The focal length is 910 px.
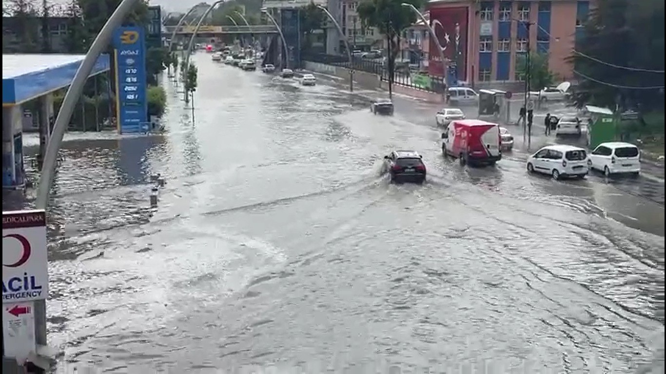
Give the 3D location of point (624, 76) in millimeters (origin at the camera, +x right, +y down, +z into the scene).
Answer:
(5499, -2094, 17094)

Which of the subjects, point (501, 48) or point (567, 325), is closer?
point (567, 325)

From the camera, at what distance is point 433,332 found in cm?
1247

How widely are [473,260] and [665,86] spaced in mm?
13906

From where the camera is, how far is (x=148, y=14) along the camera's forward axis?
180ft

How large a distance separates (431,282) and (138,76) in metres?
24.7

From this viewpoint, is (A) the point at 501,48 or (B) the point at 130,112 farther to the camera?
(A) the point at 501,48

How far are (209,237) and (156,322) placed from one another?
5.96 meters

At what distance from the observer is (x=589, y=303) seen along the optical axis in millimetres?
14023

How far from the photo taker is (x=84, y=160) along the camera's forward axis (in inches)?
1190

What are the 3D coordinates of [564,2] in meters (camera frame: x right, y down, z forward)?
(14.97, -11.94, 58.59)

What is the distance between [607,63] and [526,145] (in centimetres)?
1647

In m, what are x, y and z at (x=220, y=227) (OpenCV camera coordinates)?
(-2.48, 0.89, 19.88)

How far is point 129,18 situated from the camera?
46.4 metres

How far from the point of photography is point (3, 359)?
10.7m

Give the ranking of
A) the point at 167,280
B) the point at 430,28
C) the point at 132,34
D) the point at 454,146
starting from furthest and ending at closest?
the point at 430,28 > the point at 132,34 > the point at 454,146 > the point at 167,280

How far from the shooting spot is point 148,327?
41.6 feet

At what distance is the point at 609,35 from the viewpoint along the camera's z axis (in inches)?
603

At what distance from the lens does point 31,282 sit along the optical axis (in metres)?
10.5

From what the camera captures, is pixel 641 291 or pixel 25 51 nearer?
pixel 641 291

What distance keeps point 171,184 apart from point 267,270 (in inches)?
398

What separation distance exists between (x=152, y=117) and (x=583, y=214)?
23231 mm

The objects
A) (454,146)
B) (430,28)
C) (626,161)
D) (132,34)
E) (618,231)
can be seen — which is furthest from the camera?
(430,28)
